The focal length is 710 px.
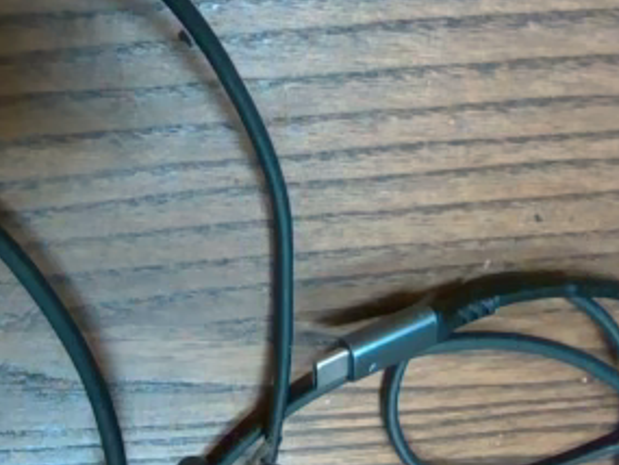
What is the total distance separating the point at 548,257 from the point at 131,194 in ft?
0.319

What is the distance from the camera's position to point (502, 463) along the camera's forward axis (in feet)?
0.600

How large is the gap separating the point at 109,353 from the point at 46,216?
1.22 inches

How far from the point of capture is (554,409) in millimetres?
183

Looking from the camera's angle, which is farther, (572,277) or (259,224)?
(572,277)

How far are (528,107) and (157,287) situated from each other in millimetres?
87

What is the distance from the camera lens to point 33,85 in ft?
0.397

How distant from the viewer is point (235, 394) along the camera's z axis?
5.98 inches

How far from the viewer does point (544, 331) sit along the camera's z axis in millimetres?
175

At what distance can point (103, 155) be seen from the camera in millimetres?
129

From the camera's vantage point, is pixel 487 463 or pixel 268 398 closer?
pixel 268 398

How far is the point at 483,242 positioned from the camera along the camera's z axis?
0.162m

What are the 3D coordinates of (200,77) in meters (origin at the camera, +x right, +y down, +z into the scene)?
(-0.020, -0.029, 0.131)

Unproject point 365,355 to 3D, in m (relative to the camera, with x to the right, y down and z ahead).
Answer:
(0.011, 0.025, 0.144)

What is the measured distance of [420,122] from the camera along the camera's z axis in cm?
14.8

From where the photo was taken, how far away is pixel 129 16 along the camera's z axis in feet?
0.405

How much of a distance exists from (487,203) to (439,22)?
4.1 centimetres

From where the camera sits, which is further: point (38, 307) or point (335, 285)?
point (335, 285)

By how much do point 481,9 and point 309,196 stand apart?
0.051 m

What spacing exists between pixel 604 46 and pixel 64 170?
0.381ft

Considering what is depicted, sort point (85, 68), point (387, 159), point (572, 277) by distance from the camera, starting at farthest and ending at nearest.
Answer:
point (572, 277)
point (387, 159)
point (85, 68)

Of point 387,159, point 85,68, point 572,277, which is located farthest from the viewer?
point 572,277

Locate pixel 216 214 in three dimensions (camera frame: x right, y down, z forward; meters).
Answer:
(-0.019, -0.004, 0.139)
